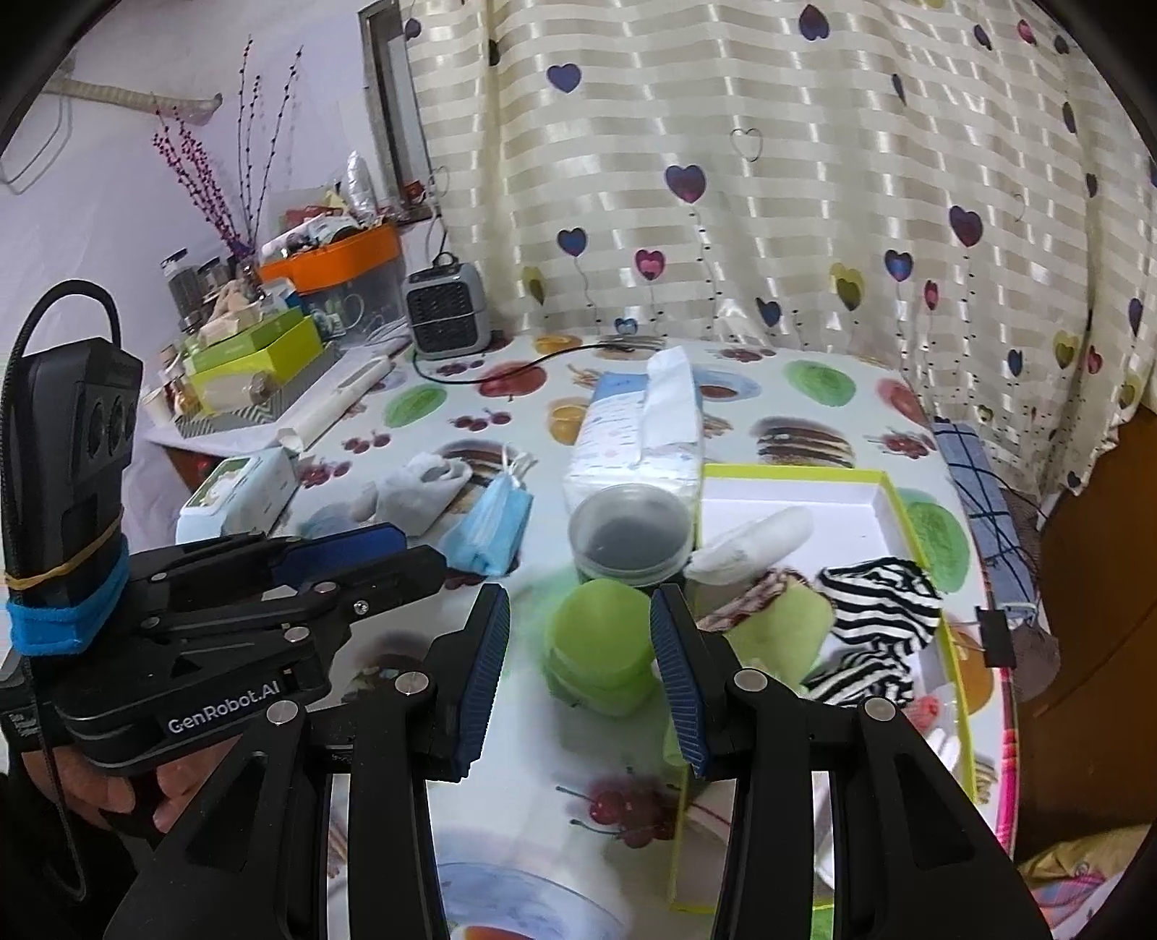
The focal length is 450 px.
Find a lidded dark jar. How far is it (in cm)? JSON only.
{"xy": [630, 536], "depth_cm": 23.6}
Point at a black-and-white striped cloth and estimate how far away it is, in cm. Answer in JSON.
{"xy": [879, 615], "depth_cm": 19.7}
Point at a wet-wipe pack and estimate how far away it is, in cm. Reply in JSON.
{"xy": [239, 492], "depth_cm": 32.6}
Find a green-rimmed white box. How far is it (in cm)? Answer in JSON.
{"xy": [890, 500], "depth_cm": 26.6}
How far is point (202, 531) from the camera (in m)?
0.292
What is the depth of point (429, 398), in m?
0.521
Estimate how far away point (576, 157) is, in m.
0.525
